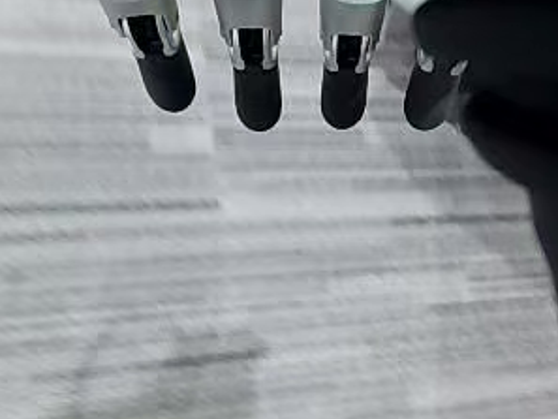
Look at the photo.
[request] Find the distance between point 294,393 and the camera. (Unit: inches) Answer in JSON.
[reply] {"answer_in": 23.0}
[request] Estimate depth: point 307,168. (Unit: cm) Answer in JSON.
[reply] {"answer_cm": 69.0}
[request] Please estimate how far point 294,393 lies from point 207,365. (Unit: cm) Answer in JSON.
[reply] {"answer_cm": 9.2}
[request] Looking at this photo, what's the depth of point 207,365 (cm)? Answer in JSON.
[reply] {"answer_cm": 57.8}
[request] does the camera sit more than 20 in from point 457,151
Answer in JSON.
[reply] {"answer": true}
